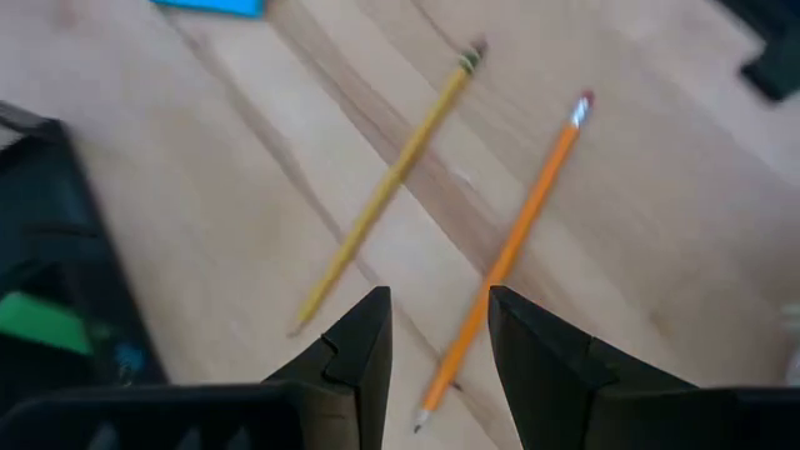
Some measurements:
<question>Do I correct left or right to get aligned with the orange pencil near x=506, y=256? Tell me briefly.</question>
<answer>Confirmed: right.</answer>
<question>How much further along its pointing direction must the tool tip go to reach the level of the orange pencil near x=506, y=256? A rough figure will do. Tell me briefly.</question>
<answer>Around 0.08 meters forward.</answer>
